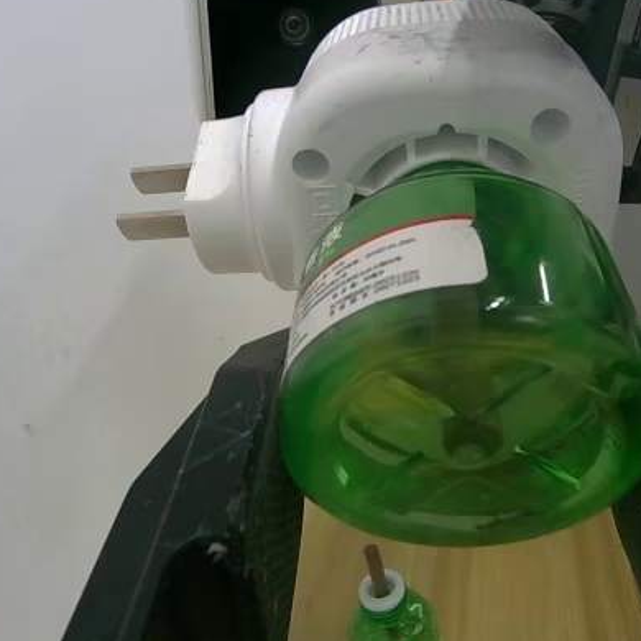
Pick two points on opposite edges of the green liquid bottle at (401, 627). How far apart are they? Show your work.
Actual span: about 4.5 cm
Edge pixels: (349, 627), (438, 627)
Apparent span = 438 - 349 = 89 px
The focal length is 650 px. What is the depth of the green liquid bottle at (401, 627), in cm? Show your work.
Distance from the camera = focal length * actual span / apparent span = 650 * 4.5 / 89 = 32.9 cm
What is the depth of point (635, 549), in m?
0.076
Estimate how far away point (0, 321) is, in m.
0.241
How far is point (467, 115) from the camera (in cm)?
9.5
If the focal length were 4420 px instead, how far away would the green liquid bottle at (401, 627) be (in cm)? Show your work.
Distance from the camera = focal length * actual span / apparent span = 4420 * 4.5 / 89 = 223.5 cm
